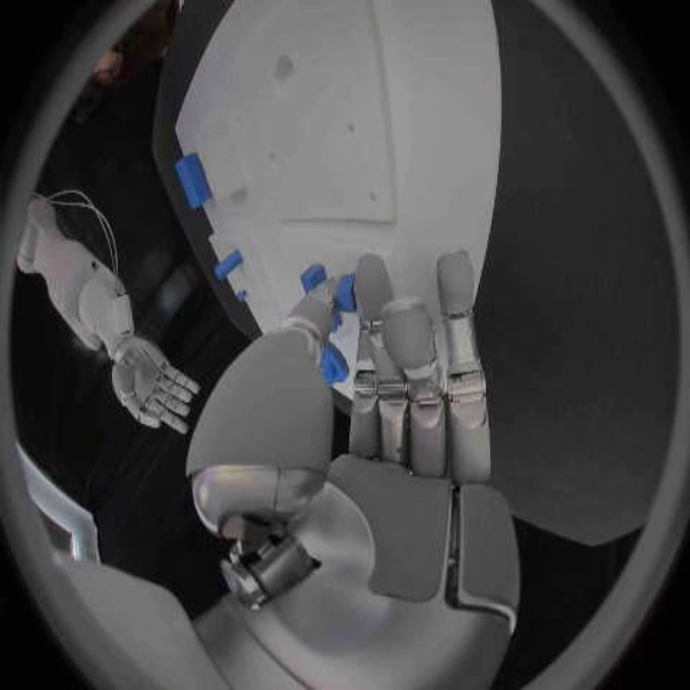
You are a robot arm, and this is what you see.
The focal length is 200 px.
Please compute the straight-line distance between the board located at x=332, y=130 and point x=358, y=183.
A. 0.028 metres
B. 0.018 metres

A

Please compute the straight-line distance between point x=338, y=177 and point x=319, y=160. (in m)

0.015 metres

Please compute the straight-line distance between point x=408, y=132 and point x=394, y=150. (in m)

0.011 metres

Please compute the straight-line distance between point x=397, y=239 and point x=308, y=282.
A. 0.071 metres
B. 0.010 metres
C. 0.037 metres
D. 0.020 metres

A

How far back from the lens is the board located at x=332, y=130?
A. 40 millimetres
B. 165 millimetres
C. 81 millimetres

C

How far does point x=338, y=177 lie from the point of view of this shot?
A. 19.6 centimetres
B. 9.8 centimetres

B

